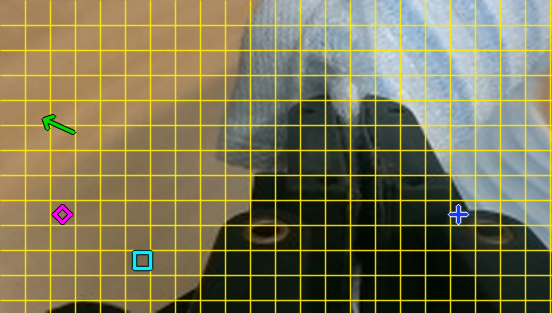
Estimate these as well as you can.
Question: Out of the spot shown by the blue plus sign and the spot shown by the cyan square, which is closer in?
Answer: the spot shown by the blue plus sign

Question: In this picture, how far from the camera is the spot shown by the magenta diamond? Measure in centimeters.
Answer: 29.4 centimeters

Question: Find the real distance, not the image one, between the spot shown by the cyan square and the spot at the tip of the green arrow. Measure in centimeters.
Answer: 10.2 centimeters

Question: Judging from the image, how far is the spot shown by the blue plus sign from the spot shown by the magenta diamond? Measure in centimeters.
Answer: 25.7 centimeters

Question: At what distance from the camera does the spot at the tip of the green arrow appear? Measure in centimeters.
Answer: 31.9 centimeters

